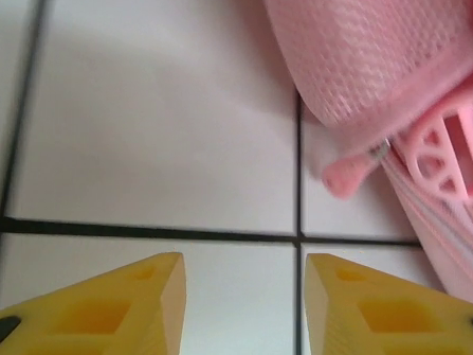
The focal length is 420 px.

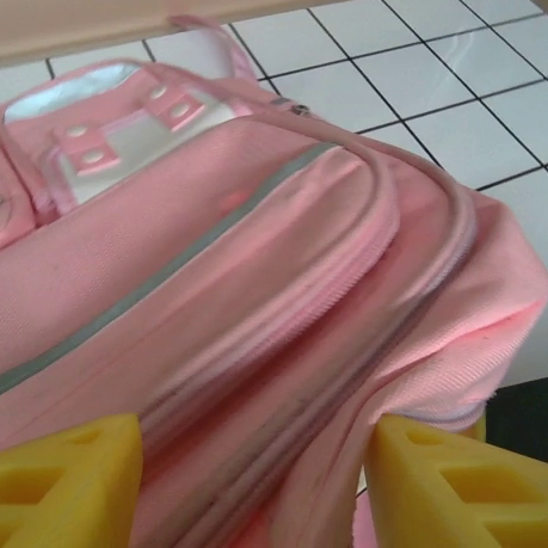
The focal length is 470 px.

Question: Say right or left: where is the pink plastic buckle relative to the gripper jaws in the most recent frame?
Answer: left

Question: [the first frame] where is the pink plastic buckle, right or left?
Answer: right

